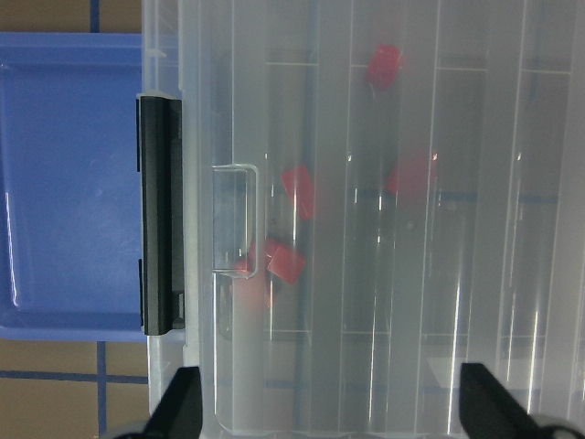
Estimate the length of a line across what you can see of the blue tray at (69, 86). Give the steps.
True size ≈ 32.6 cm
Edges: (72, 34), (72, 339)
Size in pixels = 339 − 34 = 305 px
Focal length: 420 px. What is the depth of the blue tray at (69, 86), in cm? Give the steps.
Depth = focal length × true size / size in pixels = 420 × 32.6 / 305 = 44.9 cm
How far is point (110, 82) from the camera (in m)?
0.460
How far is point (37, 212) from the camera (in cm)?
47.7
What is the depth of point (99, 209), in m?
0.477
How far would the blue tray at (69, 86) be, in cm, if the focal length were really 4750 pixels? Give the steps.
Depth = focal length × true size / size in pixels = 4750 × 32.6 / 305 = 507.7 cm
